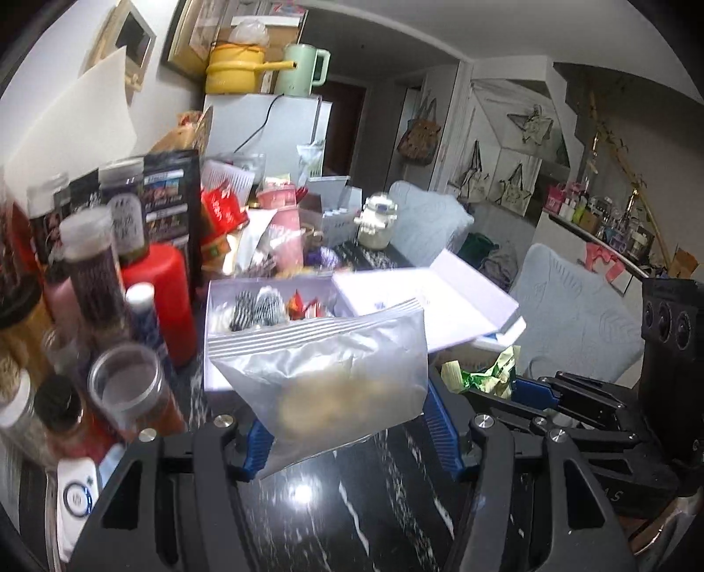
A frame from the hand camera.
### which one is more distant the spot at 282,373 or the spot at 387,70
spot at 387,70

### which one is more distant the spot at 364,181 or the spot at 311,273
spot at 364,181

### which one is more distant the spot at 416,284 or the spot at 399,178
spot at 399,178

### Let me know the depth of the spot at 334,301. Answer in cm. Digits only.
46.8

